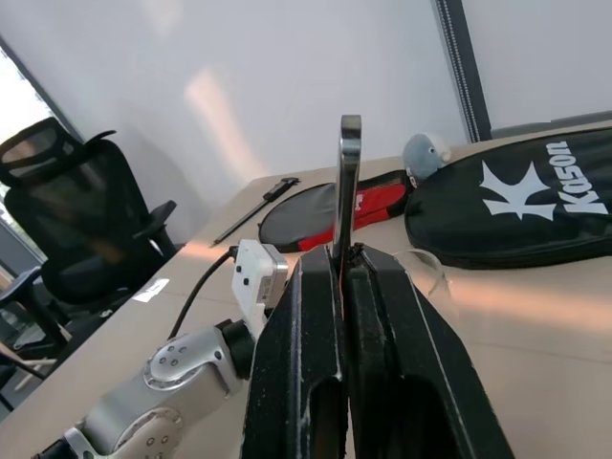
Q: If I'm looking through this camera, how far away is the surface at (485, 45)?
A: The surface at (485, 45) sits about 70.1 centimetres away.
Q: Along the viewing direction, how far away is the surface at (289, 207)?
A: About 71.5 centimetres.
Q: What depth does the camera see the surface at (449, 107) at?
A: I'd estimate 82.1 centimetres.
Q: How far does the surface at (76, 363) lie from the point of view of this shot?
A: About 64.6 centimetres from the camera.
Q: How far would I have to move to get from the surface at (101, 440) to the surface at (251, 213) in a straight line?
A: Around 58.6 centimetres, point to point.
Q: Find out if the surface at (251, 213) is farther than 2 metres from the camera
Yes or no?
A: No.
